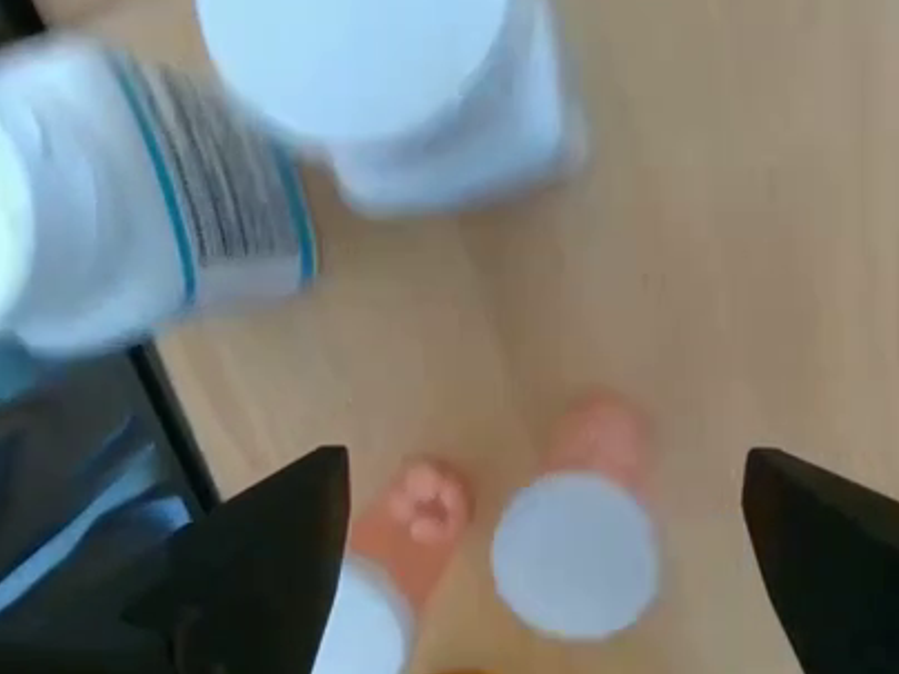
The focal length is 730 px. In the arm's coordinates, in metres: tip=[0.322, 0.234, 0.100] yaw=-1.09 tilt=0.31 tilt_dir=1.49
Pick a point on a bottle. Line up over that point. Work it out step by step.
Bottle: at (383, 52)
Where the gripper would land: (563, 463)
Gap right in the picture ≈ -0.018 m
Gap up in the picture ≈ 0.057 m
Picture right, in the arm's axes = (cos(yaw), sin(yaw)) = (cos(-1.09), sin(-1.09)) = (0.462, -0.887)
Picture up, in the arm's axes = (-sin(yaw), cos(yaw)) = (0.887, 0.462)
Move = gap right × picture right + gap up × picture up = -0.018 × (0.462, -0.887) + 0.057 × (0.887, 0.462) = (0.042, 0.042) m
New position = tip + move = (0.322, 0.234) + (0.042, 0.042) = (0.364, 0.276) m
Length of the move = √(0.042² + 0.042²) = 0.059 m
Lined up before moving (within 0.02 m)? 0.059 ≥ 0.02, so no
